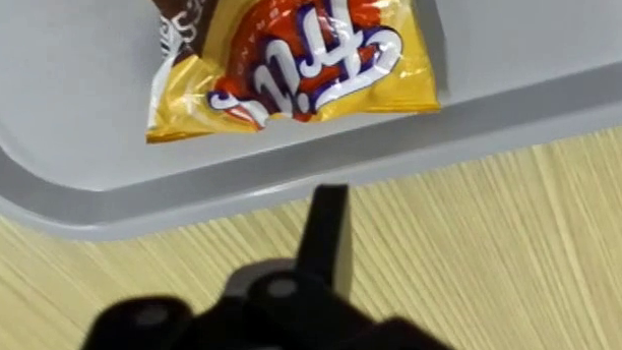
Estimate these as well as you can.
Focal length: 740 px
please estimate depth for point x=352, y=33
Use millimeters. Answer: 271mm, roughly.
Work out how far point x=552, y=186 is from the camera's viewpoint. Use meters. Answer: About 0.337m.
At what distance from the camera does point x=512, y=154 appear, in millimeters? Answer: The camera is 327mm from point x=512, y=154.
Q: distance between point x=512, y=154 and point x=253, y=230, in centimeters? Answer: About 13.8cm apart.
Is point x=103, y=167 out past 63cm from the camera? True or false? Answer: false
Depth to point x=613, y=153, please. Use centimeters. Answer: 31.8cm.
